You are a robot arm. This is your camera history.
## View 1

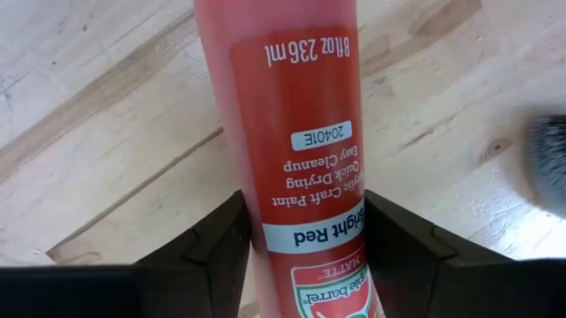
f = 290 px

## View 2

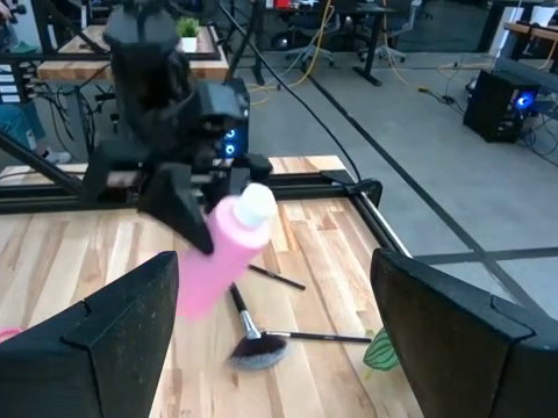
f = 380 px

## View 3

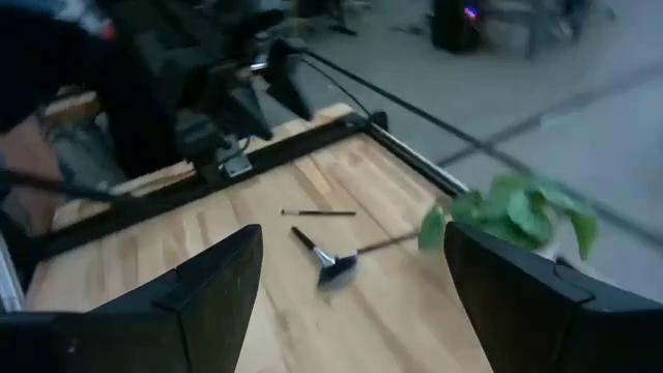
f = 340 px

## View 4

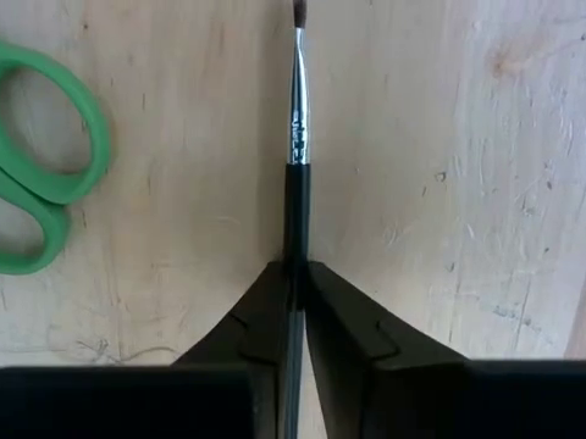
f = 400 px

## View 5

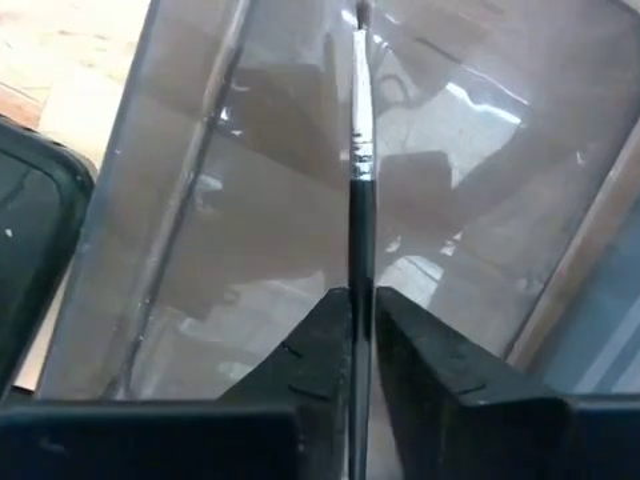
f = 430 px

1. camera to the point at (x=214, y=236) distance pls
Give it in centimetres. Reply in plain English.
Close to 13.3 centimetres.
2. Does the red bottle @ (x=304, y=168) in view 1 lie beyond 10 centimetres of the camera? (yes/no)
No
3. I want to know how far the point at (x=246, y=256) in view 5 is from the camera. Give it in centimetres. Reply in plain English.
That's 13.6 centimetres.
